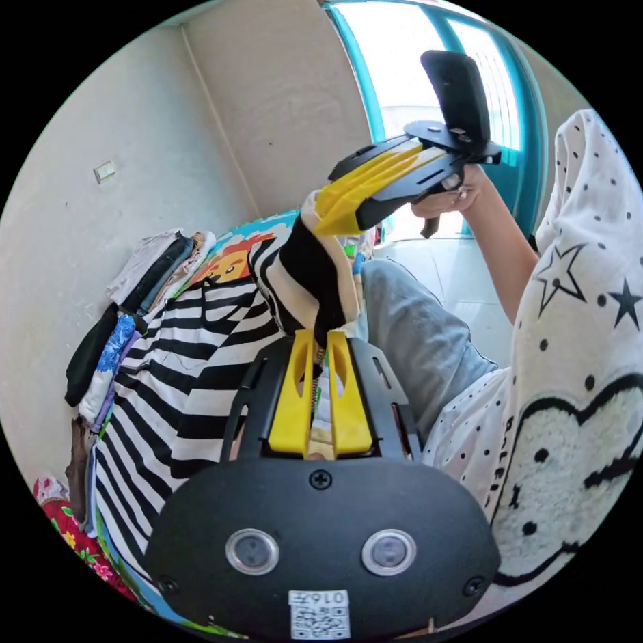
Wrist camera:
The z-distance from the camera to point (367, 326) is 47 cm.
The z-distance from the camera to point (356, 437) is 6 cm.
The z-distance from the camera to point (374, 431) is 6 cm.
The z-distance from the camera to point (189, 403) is 30 cm.
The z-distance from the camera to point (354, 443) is 6 cm.
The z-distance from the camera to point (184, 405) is 31 cm.
